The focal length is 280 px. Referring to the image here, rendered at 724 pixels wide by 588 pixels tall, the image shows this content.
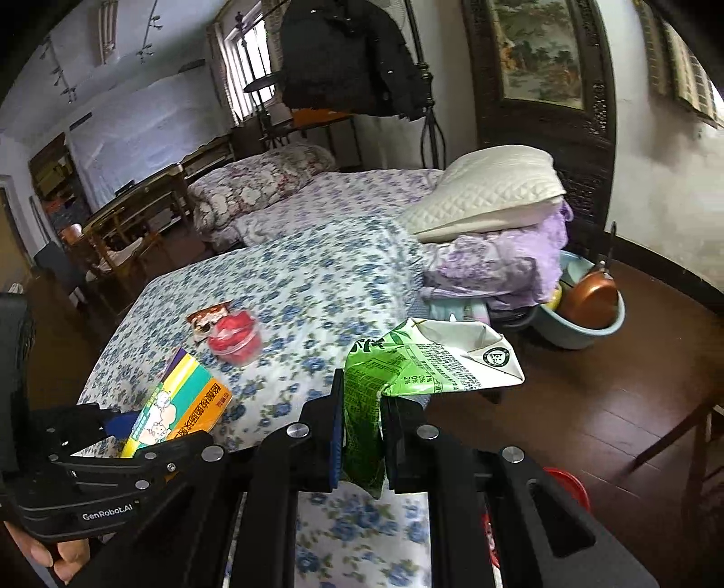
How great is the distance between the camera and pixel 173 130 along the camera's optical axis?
7.072 ft

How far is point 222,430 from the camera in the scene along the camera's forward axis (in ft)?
0.636

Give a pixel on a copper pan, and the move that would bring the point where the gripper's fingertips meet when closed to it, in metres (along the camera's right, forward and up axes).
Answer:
[584, 312], offset (0.627, 0.480, 0.026)

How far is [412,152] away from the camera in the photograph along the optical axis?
137.0 centimetres

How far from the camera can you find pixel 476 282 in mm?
455

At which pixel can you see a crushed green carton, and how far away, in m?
(407,366), 0.111 m

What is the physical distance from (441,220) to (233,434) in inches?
19.49

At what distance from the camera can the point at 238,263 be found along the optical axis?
1.357ft

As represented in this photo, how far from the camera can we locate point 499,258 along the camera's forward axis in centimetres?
40.3

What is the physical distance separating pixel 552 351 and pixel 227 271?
893 millimetres

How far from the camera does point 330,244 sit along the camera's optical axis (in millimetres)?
390

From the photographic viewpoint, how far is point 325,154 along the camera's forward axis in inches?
57.80

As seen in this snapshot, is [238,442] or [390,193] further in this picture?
[390,193]

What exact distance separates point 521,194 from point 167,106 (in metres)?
3.652

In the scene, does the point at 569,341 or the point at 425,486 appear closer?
the point at 425,486

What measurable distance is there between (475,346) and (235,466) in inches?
4.22

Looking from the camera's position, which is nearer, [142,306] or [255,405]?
[255,405]

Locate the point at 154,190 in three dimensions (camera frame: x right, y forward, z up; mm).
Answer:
(-1465, 1422, 835)

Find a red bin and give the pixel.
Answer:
[570, 488]

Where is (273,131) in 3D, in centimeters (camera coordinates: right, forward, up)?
(-65.9, 168.3, 130.7)

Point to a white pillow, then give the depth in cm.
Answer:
(489, 189), 44.7 cm
